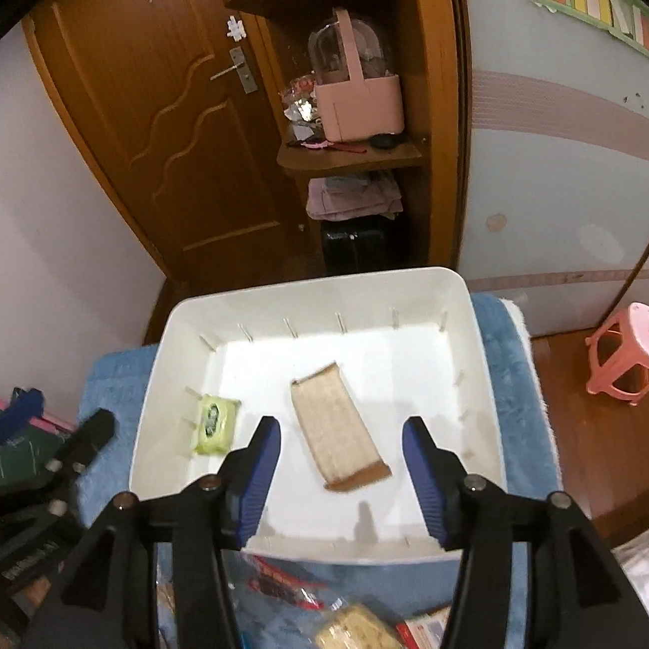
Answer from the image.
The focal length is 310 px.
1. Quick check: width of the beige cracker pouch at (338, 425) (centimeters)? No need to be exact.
6 cm
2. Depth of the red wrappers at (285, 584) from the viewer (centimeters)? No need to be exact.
19 cm
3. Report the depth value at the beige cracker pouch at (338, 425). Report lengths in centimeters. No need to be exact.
29 cm
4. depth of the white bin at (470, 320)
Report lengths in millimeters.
242 mm
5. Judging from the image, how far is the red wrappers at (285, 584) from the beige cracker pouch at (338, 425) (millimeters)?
160 mm
